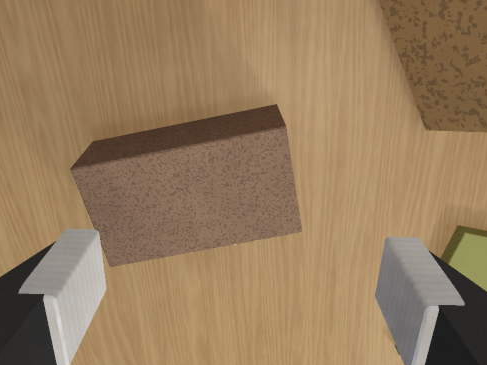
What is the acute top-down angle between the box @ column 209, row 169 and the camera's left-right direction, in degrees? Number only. 11
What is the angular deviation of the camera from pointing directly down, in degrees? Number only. 26
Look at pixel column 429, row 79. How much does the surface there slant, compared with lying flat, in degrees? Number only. 59
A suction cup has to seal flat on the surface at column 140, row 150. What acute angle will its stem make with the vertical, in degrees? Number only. 89
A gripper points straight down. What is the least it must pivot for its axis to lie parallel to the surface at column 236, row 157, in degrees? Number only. 90
